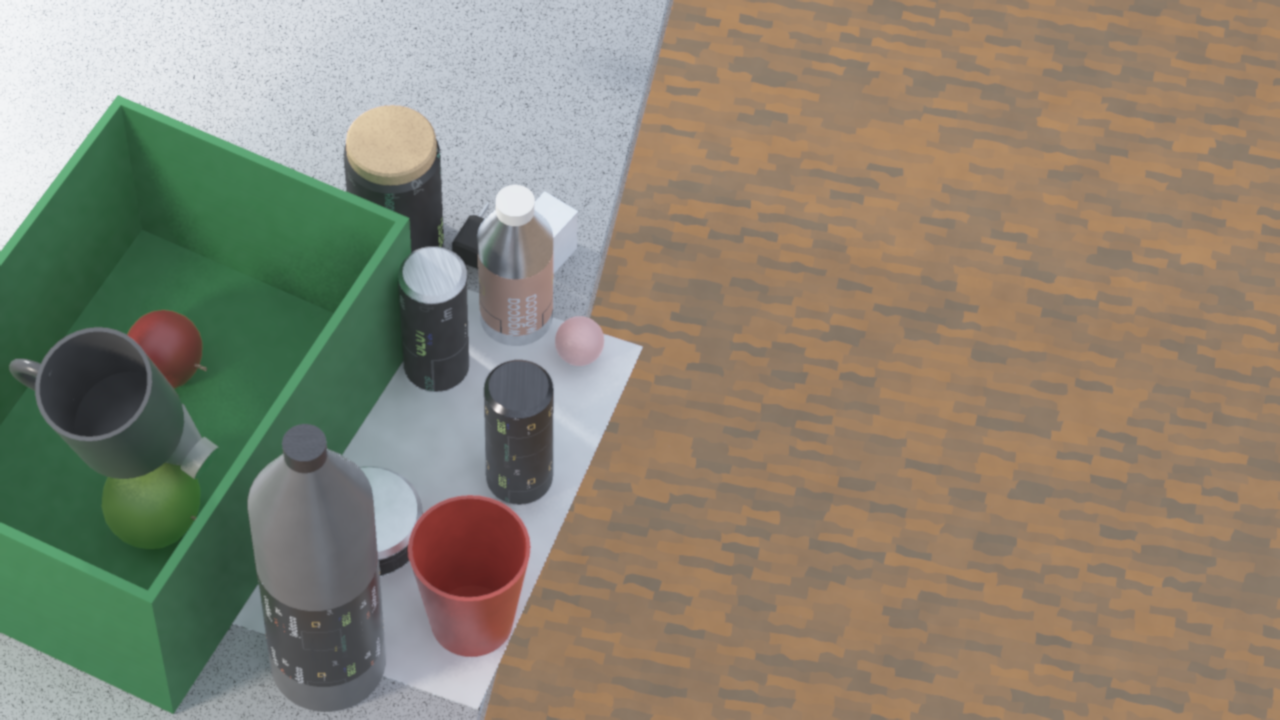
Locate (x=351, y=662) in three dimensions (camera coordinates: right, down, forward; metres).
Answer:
(-0.213, 0.223, 2.447)

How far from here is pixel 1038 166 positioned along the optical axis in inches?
153.42

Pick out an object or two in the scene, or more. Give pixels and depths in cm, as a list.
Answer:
- bottle (318, 574): 232.8 cm
- jar (398, 169): 260.7 cm

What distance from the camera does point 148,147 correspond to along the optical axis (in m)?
2.630

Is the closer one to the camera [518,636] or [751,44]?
[518,636]

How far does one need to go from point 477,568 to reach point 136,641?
10.84 inches

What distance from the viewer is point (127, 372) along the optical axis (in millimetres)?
2496

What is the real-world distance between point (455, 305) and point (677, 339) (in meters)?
1.197

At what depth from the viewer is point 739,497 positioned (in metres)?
3.635

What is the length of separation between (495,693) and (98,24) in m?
0.953

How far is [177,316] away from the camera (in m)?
2.623

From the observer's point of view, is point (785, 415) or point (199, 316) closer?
point (199, 316)

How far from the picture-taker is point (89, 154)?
2.581 m

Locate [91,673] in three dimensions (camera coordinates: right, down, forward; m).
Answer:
(-0.414, 0.237, 2.508)

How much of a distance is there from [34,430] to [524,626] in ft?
3.298

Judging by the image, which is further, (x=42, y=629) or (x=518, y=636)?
(x=518, y=636)

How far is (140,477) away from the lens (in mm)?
2516

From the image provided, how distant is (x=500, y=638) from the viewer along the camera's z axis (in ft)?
8.257
